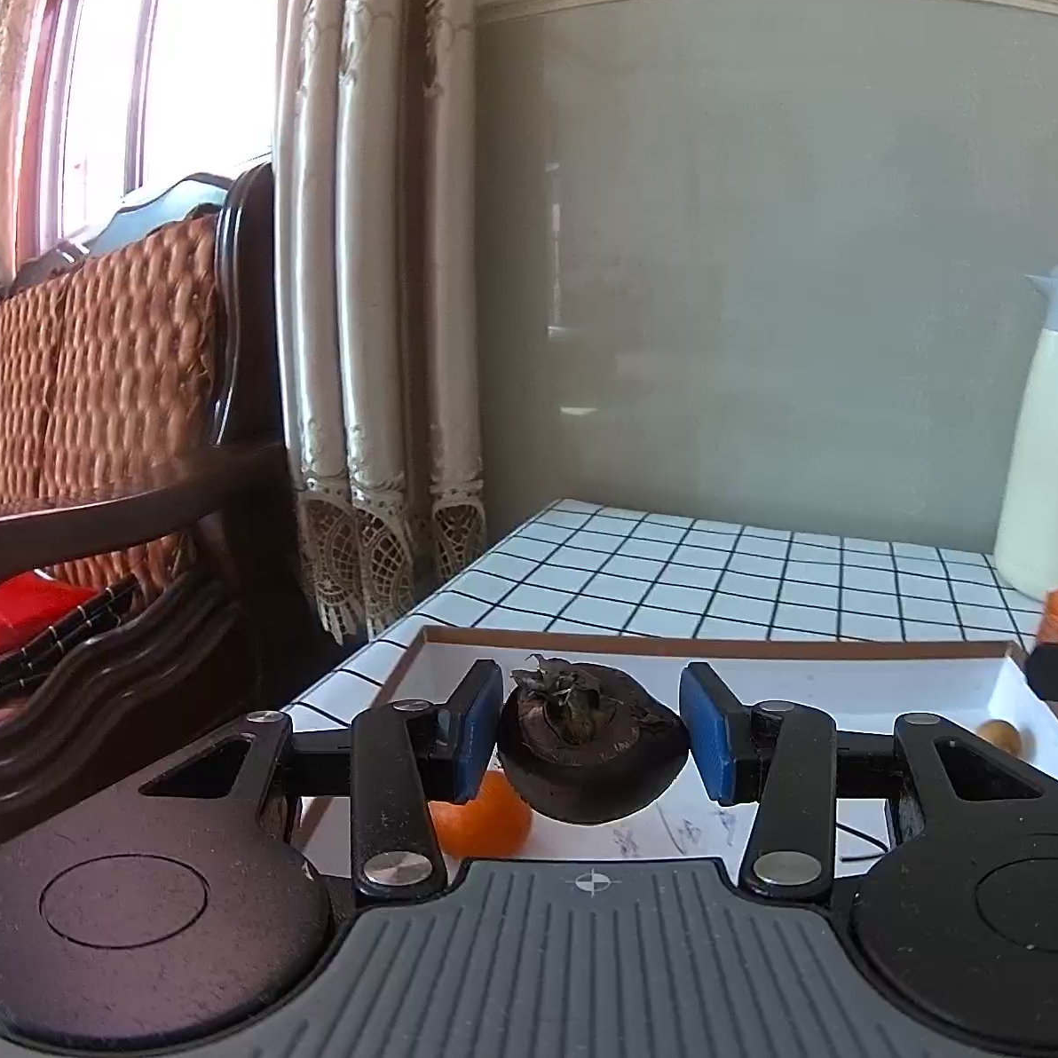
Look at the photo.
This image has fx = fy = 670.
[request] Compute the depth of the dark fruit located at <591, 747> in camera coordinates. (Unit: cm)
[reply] 12.4cm
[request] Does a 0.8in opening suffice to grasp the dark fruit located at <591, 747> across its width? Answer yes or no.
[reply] no
